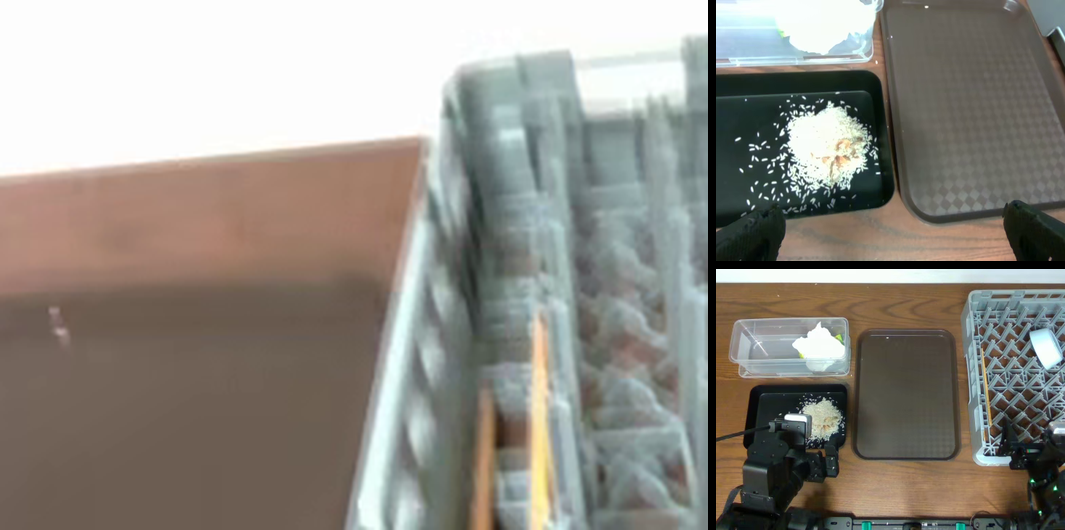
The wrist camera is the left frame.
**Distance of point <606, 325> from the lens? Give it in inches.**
roughly 16.5 inches

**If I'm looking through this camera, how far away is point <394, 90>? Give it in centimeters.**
roughly 62.2 centimeters

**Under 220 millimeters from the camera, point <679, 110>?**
no

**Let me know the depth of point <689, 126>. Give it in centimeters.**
roughly 47.1 centimeters

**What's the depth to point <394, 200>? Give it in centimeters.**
roughly 58.0 centimeters

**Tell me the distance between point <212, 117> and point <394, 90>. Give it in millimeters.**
roughly 134 millimeters

